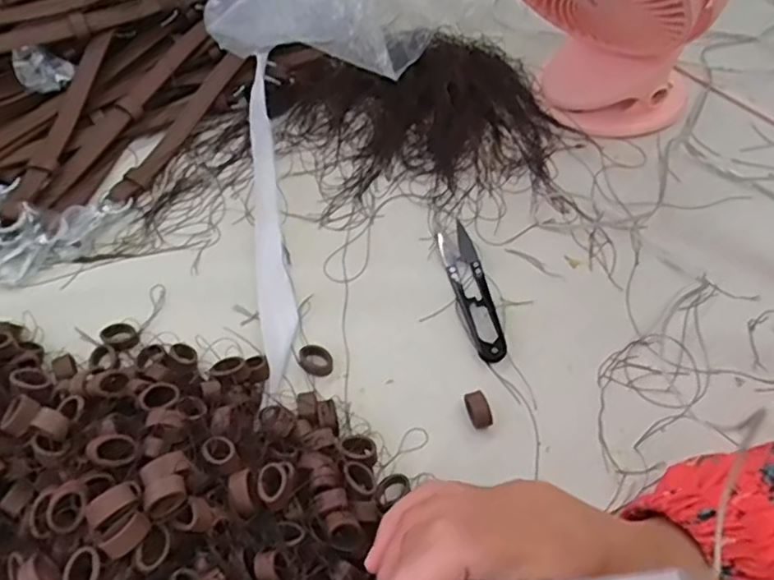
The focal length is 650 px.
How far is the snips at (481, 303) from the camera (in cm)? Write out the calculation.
Edge pixels: (455, 220), (503, 358)
Actual span ≈ 9.3 cm
Apparent span = √((503 - 455)² + (358 - 220)²) = 146 px
Distance from the camera = focal length × actual span / apparent span = 650 × 9.3 / 146 = 41.4 cm
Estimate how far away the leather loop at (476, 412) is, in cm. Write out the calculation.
Edge pixels: (472, 391), (485, 429)
Actual span ≈ 2.2 cm
Apparent span = √((485 - 472)² + (429 - 391)²) = 40 px
Distance from the camera = focal length × actual span / apparent span = 650 × 2.2 / 40 = 35.8 cm
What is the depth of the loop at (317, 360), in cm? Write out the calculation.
Edge pixels: (298, 361), (333, 361)
Actual span ≈ 2.1 cm
Apparent span = 333 - 298 = 35 px
Distance from the camera = focal length × actual span / apparent span = 650 × 2.1 / 35 = 39.0 cm
